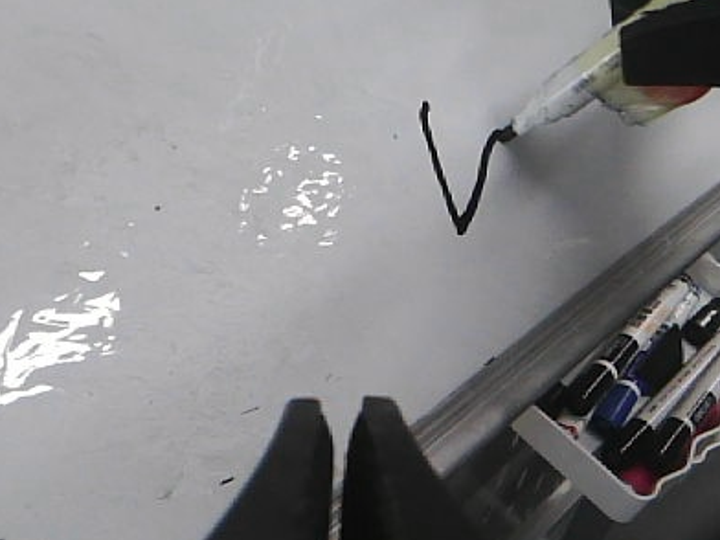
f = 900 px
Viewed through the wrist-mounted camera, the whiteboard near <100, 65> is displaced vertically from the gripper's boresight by 26 millimeters up.
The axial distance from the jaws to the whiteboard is 128 millimeters.
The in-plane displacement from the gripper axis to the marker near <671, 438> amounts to 181 millimeters right and 217 millimeters down.
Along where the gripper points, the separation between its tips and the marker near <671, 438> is 318 millimeters.
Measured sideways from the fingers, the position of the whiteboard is 59 millimeters left.
